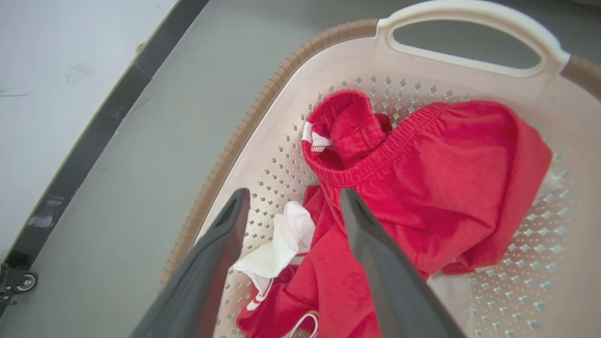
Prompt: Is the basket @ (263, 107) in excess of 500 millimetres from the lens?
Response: no

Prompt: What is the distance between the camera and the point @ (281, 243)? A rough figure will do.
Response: It's roughly 241 millimetres from the lens.

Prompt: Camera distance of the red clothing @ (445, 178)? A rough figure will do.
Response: The depth is 178 millimetres.

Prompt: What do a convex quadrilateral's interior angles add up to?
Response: They add up to 360 degrees.

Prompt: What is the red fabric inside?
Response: A plastic basket

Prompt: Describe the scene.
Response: A pale plastic basket with a tan rim and a white handle stands on a grey floor. Red and white fabric items lie inside it, with two dark gripper fingers reaching in from the bottom of the view. A white surface with a dark edge is at the upper left.

